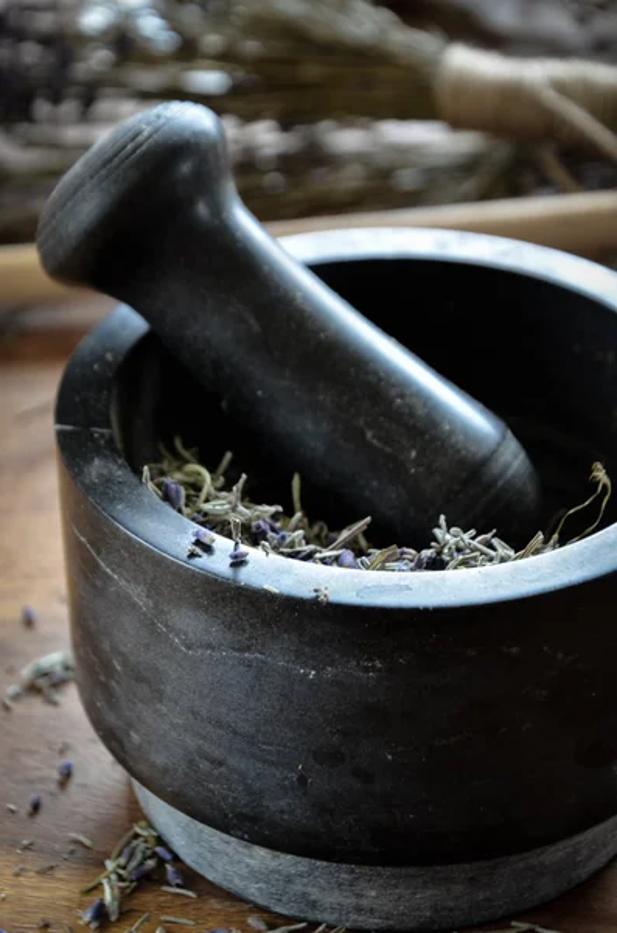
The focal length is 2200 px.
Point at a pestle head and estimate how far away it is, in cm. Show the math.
Pixel: (280, 336)
Opposite edges: (80, 159), (522, 537)
Apparent size = √((522 - 80)² + (537 - 159)²) = 582 px
Physical size ≈ 10.5 cm
Distance = focal length × physical size / apparent size = 2200 × 10.5 / 582 = 39.7 cm
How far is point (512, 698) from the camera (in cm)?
35.3
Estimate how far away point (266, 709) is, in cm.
35.7
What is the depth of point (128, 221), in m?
0.389
